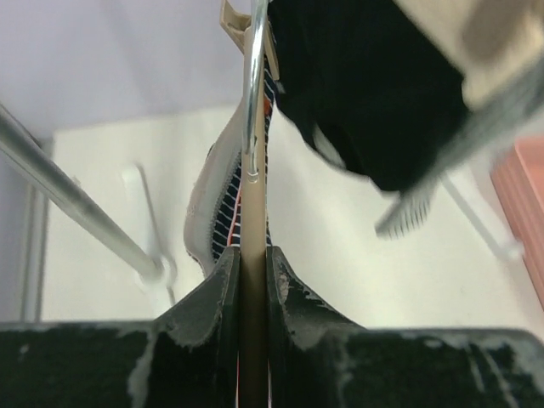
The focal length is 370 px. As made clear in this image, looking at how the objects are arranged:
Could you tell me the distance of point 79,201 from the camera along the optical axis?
292 mm

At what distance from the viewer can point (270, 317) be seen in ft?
0.260

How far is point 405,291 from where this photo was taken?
1.750 ft

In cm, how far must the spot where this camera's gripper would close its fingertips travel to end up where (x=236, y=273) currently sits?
3.7

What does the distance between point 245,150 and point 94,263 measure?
469 mm

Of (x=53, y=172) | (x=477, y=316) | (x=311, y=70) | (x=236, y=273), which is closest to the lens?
(x=236, y=273)

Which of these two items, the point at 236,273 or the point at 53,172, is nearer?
the point at 236,273

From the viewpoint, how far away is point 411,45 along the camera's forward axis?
215 mm

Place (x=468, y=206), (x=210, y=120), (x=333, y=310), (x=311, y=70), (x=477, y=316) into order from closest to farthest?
1. (x=333, y=310)
2. (x=311, y=70)
3. (x=477, y=316)
4. (x=468, y=206)
5. (x=210, y=120)

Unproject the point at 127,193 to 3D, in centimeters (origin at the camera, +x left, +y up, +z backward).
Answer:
(22.6, 1.7, -56.7)

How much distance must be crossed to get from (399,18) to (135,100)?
50.2cm

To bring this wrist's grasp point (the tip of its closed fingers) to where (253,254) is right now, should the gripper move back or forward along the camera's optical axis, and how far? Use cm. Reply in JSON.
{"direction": "back", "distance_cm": 2.1}

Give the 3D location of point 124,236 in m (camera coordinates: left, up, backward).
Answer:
(0.159, -0.035, -0.388)

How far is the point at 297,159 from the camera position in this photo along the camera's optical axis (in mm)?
624

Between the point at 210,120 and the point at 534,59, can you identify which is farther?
the point at 210,120

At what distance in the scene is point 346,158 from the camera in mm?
336

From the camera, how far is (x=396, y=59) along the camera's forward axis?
0.228 meters

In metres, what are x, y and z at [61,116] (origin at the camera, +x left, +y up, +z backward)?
(0.354, 0.148, -0.600)

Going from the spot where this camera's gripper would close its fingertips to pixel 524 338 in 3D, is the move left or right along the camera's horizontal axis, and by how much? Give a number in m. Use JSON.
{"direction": "right", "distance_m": 0.034}

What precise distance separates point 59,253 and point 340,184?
0.451m

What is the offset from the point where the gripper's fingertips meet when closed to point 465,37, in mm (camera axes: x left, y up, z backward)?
(-95, 95, -20)

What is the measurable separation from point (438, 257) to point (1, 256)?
0.657m

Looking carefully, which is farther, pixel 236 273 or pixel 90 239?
pixel 90 239

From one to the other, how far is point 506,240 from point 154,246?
1.697 feet

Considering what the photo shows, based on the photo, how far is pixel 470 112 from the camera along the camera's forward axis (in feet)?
0.691

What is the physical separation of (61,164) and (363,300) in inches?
20.97

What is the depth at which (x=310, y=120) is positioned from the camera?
0.342 metres
